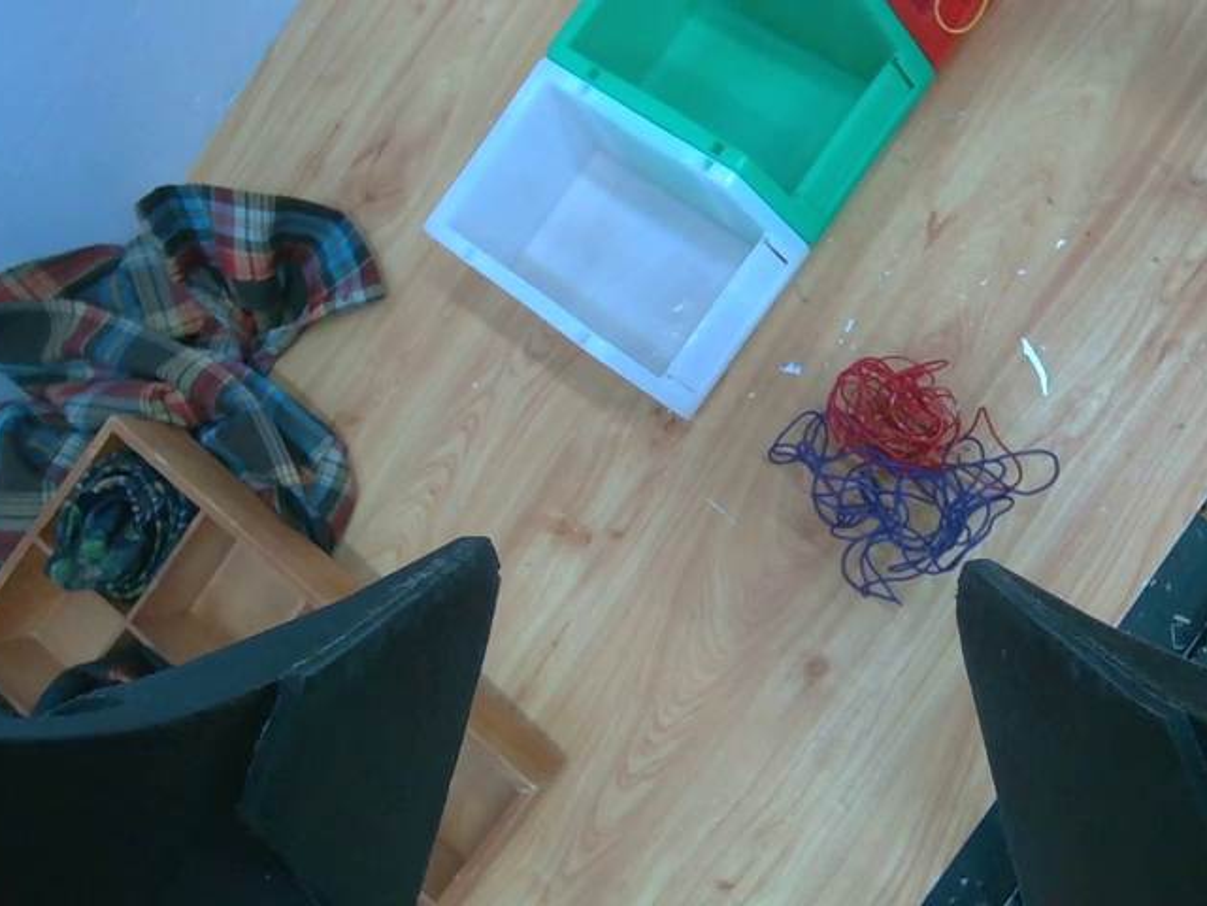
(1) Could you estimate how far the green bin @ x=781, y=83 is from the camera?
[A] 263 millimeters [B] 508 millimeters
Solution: B
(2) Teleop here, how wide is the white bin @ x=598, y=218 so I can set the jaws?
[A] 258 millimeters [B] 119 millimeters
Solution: B
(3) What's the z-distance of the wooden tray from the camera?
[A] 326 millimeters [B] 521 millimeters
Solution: B
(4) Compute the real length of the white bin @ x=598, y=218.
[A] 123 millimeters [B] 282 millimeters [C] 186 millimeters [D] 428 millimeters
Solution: C
